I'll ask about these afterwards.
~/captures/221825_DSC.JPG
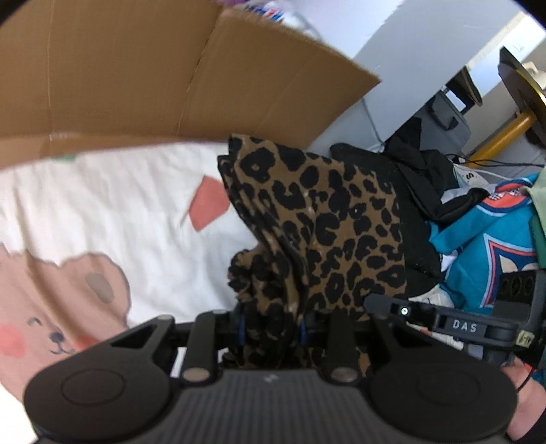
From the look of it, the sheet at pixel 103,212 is 9.3 in from the camera.
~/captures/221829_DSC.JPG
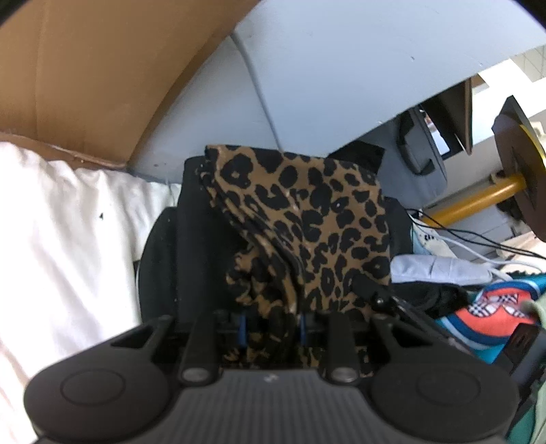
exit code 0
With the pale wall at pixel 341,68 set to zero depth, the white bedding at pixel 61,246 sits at -1.5 in.
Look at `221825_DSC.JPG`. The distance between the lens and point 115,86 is 9.6 in.
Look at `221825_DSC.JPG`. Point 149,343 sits 2.8 in from the camera.
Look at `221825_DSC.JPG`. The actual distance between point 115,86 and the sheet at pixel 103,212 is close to 6.9 in.
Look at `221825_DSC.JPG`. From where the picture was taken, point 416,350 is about 2.5 in away.
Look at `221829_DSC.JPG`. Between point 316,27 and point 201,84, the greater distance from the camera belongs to point 201,84.
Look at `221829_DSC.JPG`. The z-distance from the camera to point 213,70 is 6.4 in.
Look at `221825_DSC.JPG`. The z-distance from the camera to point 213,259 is 10.9 in.
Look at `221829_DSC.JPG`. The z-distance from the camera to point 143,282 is 6.9 in.
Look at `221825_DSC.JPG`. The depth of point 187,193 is 11.8 in.
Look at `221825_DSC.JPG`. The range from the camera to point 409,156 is 20.5 in.
